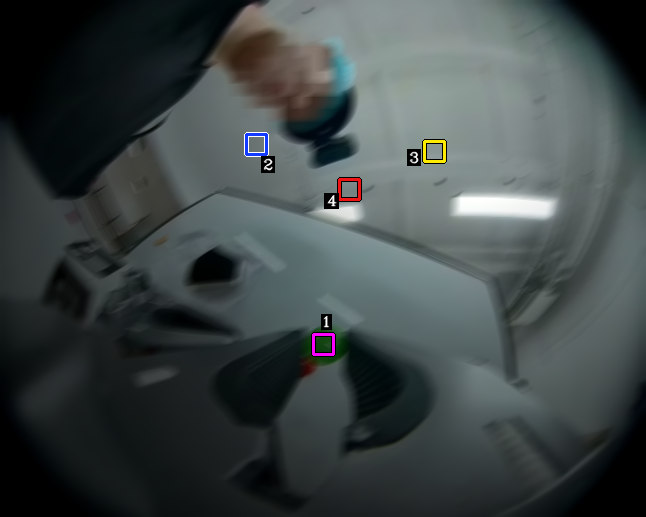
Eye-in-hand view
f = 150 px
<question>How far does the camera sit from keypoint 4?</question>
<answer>Roughly 2.36 meters</answer>
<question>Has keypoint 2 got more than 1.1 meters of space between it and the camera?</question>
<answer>Yes</answer>
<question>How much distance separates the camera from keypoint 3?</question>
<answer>Roughly 1.51 meters</answer>
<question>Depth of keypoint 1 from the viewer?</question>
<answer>Roughly 0.10 meters</answer>
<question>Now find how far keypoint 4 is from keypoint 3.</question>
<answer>Roughly 1.36 meters</answer>
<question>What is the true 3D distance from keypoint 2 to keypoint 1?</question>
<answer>Roughly 2.39 meters</answer>
